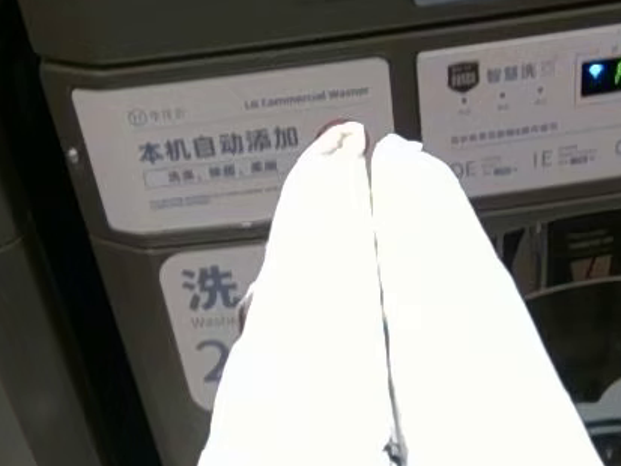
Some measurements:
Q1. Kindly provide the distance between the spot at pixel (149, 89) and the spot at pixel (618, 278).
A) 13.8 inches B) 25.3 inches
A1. A) 13.8 inches

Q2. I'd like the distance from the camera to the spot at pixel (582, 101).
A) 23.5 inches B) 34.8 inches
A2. A) 23.5 inches

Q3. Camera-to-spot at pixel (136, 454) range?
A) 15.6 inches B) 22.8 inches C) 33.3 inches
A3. C) 33.3 inches

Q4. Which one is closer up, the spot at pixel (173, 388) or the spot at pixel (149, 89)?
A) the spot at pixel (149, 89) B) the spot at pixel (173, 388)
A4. A) the spot at pixel (149, 89)

